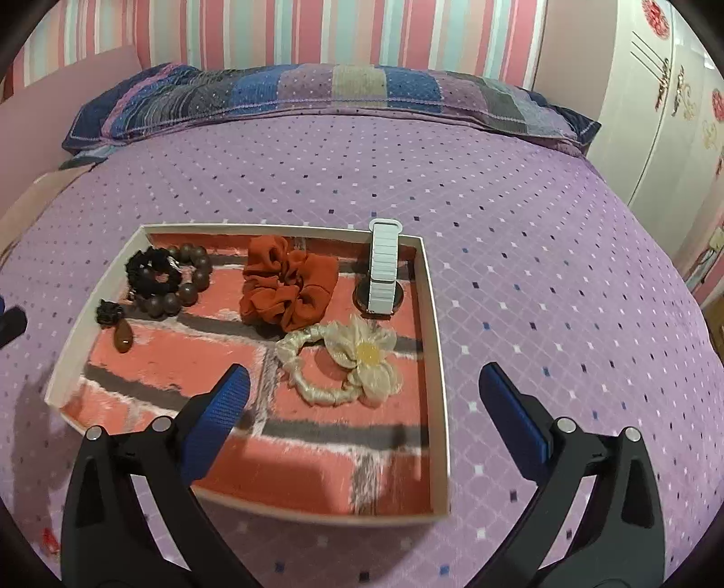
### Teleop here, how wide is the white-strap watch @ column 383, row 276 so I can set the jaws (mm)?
Just about 23 mm.

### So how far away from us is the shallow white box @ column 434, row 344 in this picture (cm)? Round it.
It's roughly 20 cm from the lens.

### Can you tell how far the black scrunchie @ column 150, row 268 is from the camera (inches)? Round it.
Roughly 9 in.

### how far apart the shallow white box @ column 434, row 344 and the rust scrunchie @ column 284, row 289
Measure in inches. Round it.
Roughly 5 in in a straight line.

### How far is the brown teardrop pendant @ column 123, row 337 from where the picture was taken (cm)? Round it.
Roughly 19 cm.

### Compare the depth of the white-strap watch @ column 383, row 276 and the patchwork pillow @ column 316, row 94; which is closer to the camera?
Pretty sure it's the white-strap watch.

